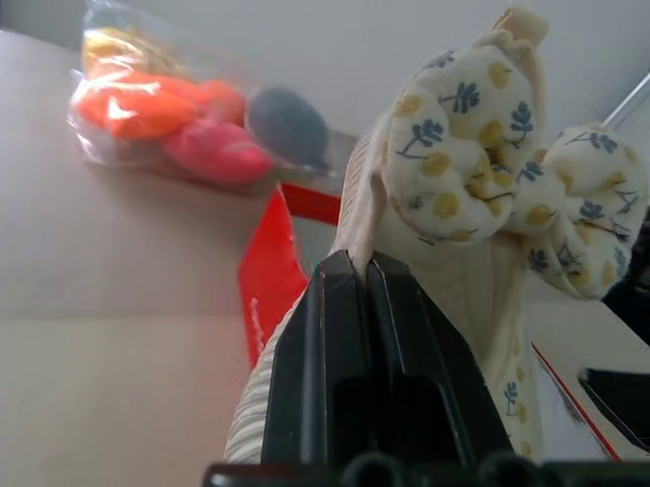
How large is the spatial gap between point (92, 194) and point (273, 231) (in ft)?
0.50

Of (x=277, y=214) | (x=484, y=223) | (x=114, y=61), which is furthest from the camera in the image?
(x=114, y=61)

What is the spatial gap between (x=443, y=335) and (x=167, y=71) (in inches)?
15.22

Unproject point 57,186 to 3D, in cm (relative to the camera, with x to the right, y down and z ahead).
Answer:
(-19.5, -4.3, 29.1)

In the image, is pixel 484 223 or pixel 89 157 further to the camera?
pixel 89 157

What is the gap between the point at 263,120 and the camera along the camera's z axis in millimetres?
374

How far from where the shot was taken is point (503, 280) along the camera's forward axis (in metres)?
0.12

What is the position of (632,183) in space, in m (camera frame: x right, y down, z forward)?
(0.090, -0.018, 0.115)

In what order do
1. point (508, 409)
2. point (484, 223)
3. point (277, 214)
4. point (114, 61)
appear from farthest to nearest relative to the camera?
point (114, 61) > point (277, 214) > point (508, 409) > point (484, 223)

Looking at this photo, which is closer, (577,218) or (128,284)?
(577,218)

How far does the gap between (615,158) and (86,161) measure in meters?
0.35

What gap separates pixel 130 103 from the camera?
315 millimetres

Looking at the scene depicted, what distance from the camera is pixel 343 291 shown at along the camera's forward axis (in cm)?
7.2

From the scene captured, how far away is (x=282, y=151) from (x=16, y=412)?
27.5cm

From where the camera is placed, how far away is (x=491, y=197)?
0.09 metres

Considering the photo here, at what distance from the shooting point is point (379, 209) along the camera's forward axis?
0.321 feet

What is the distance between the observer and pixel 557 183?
113mm

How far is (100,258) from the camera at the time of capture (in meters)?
0.26

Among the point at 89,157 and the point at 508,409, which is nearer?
the point at 508,409

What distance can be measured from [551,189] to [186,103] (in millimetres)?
301

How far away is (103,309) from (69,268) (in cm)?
3.7

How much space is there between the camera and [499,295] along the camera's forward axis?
124 mm

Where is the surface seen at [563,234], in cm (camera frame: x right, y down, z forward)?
(6.9, -0.3, 11.4)
